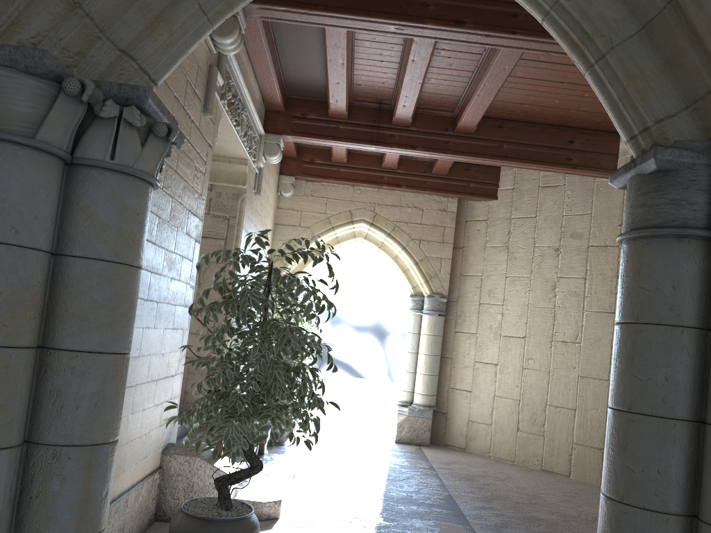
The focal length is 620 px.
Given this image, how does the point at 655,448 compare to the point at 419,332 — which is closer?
the point at 655,448

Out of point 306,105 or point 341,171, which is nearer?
point 306,105

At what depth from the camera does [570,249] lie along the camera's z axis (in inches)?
256

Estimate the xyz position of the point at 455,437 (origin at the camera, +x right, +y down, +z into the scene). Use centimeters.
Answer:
(117, 166, 716)

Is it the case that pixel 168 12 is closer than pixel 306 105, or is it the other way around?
pixel 168 12

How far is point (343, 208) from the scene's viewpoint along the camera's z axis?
728cm

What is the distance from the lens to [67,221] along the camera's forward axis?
1.53 metres

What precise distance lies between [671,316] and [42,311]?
1.56 metres

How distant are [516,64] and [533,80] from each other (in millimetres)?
680

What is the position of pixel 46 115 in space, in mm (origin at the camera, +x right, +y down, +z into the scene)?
(-724, -422, 1443)

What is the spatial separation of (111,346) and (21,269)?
11.3 inches

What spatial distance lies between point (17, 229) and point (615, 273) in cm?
581

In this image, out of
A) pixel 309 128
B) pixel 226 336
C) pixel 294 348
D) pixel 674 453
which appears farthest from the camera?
pixel 309 128

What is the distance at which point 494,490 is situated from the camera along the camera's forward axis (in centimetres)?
525

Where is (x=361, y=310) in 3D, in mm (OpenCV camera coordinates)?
(87, 228, 9075)

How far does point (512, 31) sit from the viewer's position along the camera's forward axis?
11.2ft

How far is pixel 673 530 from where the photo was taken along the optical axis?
1.51m

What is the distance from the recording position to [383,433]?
772cm

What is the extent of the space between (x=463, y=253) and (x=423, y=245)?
0.52m

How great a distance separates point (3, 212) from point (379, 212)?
6.05 m

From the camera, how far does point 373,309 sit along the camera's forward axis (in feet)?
29.8

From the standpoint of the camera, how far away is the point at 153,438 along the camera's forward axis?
3.34m

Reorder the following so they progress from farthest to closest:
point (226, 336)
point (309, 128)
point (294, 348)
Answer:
1. point (309, 128)
2. point (226, 336)
3. point (294, 348)
